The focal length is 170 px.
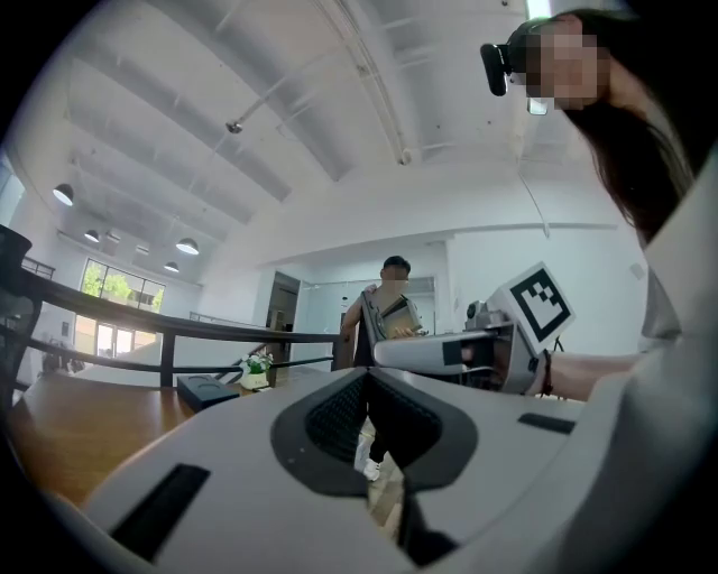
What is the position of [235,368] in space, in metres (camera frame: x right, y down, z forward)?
(-0.693, 0.454, 0.751)

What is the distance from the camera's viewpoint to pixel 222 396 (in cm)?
40.9

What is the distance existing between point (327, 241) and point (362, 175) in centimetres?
127.7

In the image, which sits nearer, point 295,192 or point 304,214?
point 304,214

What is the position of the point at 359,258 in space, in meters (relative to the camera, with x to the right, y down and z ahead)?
(-0.034, -0.622, 3.772)

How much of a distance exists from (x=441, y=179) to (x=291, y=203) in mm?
2777

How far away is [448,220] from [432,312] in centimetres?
233.8

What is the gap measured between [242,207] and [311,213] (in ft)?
7.651

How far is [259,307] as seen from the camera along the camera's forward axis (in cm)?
327.9

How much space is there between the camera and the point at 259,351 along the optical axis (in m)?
2.256

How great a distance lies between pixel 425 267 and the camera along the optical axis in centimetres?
357.3

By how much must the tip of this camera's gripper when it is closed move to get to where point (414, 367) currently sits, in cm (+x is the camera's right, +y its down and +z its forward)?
(3.7, 1.5, 2.0)

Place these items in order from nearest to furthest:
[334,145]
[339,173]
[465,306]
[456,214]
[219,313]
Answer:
[465,306], [456,214], [334,145], [339,173], [219,313]

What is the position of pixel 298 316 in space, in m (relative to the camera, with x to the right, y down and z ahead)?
(-1.608, 0.800, 4.204)

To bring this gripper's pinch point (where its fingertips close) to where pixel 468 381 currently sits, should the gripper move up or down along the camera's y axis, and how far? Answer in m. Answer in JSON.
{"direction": "down", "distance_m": 0.031}

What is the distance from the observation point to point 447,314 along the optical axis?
10.318 ft

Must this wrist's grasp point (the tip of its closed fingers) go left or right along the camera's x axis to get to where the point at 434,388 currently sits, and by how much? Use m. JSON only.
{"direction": "right", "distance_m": 0.030}

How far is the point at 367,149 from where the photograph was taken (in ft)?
7.122

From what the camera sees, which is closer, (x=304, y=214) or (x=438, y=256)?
(x=304, y=214)

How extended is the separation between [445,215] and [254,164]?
11.177 feet

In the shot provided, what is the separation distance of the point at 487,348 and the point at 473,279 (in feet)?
5.460

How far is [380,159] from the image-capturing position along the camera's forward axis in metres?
2.316

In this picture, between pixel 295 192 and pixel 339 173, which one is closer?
pixel 339 173

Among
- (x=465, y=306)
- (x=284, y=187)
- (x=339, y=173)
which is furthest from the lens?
(x=284, y=187)

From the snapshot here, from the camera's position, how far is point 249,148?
212.2cm

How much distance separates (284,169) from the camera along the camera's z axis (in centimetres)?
266.8

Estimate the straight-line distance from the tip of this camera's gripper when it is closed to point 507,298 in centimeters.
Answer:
11.9
